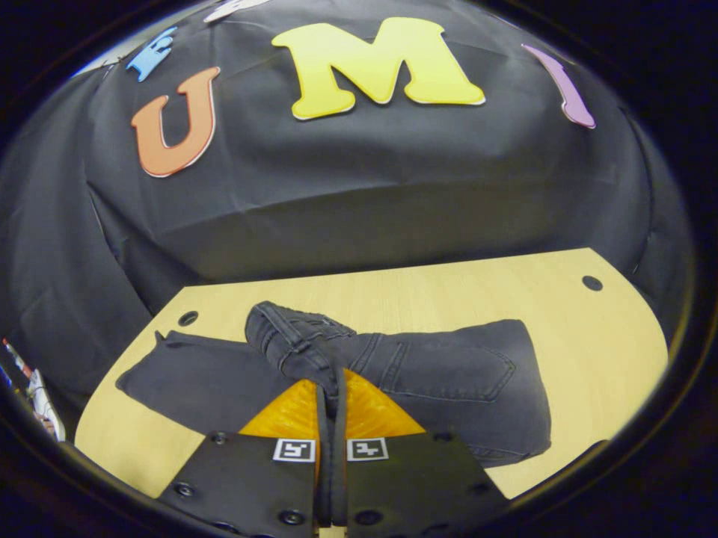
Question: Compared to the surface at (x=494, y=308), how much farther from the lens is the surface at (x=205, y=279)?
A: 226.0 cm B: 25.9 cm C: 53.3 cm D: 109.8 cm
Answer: B

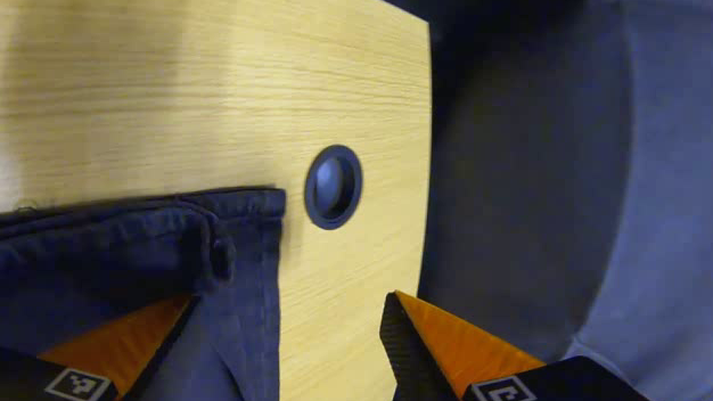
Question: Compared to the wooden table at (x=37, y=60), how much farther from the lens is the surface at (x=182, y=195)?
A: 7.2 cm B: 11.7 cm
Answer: A

